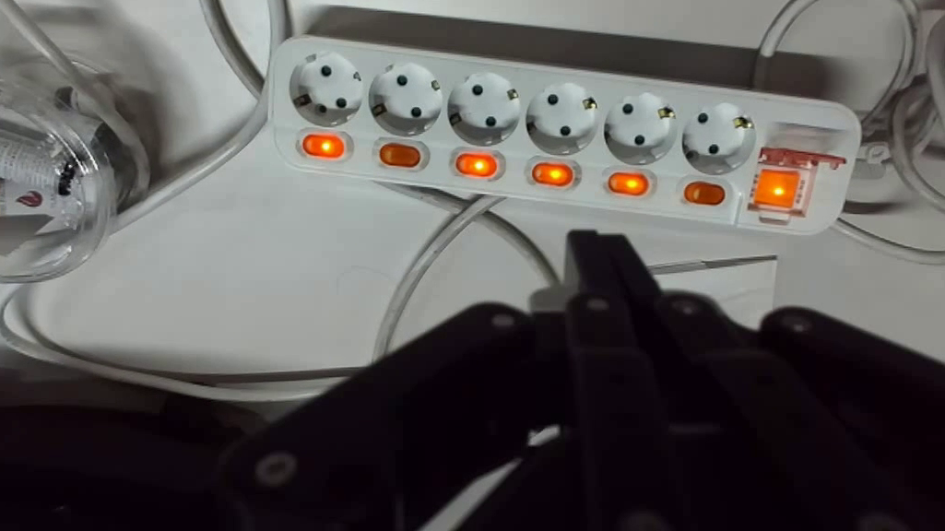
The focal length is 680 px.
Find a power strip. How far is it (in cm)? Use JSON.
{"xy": [515, 160], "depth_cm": 36.9}
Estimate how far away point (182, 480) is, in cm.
44.3
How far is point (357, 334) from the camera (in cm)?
47.7
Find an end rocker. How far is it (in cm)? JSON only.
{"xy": [323, 146], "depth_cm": 37.0}
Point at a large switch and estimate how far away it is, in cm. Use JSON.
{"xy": [779, 187], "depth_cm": 37.1}
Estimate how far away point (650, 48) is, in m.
0.39
